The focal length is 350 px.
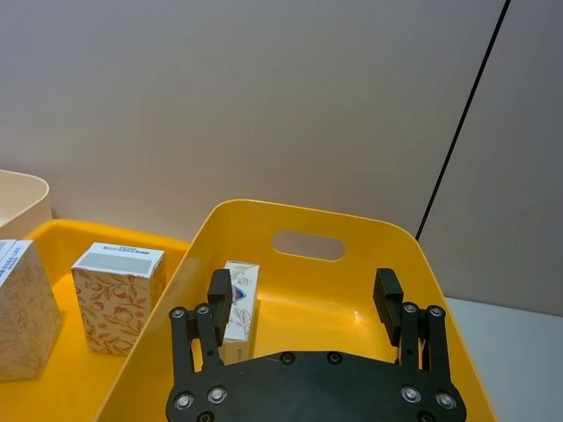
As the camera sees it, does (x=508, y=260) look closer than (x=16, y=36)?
No

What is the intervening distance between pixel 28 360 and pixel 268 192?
0.882 feet

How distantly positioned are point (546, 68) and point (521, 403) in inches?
12.39

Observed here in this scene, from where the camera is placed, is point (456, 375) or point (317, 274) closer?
point (456, 375)

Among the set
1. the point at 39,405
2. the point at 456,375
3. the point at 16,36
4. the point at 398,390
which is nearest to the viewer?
the point at 398,390

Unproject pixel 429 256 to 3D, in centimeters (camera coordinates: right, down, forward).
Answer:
(18.1, 5.6, 42.4)

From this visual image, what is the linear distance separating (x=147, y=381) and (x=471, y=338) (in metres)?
0.35

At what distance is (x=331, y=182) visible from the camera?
1.285 feet

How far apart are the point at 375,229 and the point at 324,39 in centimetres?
19.3

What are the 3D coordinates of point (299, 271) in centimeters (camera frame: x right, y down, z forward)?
(1.8, 6.8, 38.9)

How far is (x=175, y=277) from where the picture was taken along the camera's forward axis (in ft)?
0.82

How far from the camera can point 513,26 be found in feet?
0.97

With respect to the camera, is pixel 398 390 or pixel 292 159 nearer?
pixel 398 390

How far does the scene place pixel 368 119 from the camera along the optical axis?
0.35 metres

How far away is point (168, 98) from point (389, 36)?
0.23 m

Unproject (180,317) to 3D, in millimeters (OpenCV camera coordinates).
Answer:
(-42, 44, 142)

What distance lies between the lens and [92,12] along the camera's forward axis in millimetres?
333

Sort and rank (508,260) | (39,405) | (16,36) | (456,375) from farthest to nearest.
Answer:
(508,260) → (16,36) → (39,405) → (456,375)

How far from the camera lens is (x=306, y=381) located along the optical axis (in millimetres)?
110

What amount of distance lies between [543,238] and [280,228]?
0.30 metres

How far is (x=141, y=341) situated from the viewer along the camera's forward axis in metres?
0.20

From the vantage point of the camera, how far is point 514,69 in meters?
0.31

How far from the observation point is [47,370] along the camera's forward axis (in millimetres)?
292
